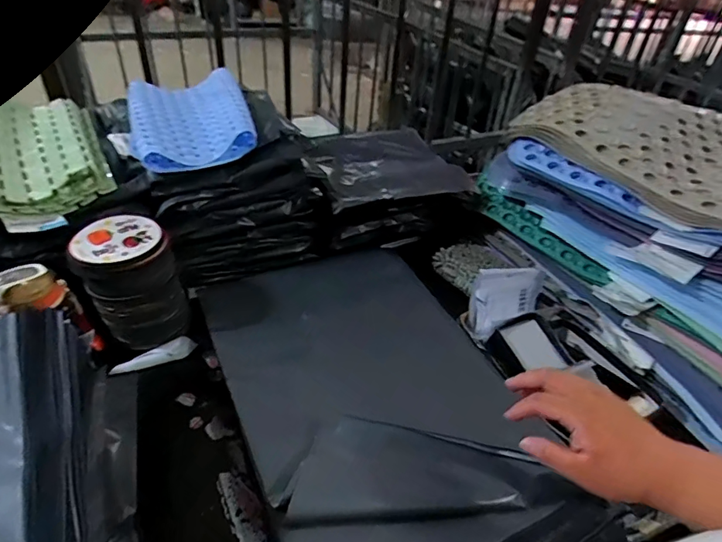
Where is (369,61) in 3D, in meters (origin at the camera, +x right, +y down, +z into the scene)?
(0.049, -1.197, 2.604)

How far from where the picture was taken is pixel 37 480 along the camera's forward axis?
1.280ft

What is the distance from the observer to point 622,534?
0.558 metres

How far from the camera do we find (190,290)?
91.9 centimetres

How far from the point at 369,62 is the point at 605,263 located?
7.107ft

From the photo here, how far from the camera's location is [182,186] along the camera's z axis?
0.799 metres

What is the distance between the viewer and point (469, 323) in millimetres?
842

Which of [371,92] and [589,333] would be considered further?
[371,92]

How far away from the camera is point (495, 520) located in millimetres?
561

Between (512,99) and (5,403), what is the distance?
5.238ft

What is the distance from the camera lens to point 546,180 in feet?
2.865

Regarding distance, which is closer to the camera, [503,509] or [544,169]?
[503,509]

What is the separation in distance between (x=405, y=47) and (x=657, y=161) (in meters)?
1.848

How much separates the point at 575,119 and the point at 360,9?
182.5 cm

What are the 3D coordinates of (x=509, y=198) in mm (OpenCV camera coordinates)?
(327, -160, 1000)

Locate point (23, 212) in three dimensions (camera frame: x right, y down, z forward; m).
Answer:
(-0.531, -0.091, 0.713)

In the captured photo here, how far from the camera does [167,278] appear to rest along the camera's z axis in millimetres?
739

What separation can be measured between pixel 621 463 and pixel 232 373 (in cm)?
51.6

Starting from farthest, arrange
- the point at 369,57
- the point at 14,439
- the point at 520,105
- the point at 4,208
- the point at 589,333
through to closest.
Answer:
1. the point at 369,57
2. the point at 520,105
3. the point at 589,333
4. the point at 4,208
5. the point at 14,439

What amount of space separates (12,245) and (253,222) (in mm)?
385

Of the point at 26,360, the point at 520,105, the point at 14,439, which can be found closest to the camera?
the point at 14,439

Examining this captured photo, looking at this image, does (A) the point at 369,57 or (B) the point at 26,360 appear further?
(A) the point at 369,57

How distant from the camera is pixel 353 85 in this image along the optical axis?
267.7cm
